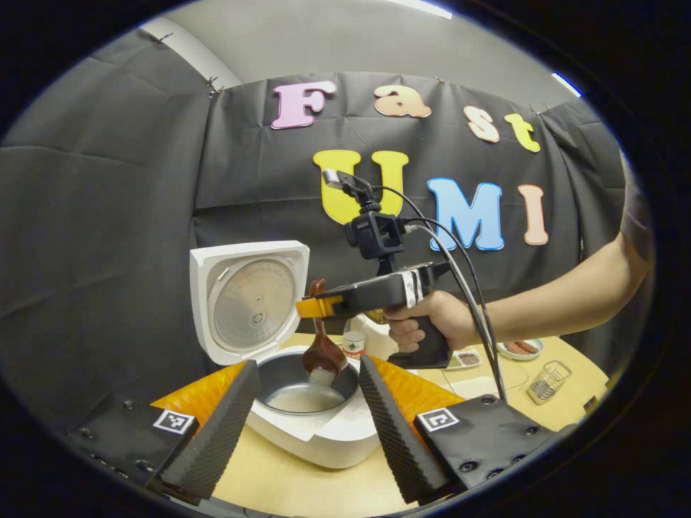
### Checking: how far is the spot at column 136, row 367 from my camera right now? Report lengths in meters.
0.429 m.

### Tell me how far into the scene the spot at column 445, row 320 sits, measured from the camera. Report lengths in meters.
0.218 m.

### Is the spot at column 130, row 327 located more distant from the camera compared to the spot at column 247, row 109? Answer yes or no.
No.

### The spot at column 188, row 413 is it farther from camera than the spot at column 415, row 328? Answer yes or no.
No.

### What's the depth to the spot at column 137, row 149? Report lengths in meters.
0.441 m.

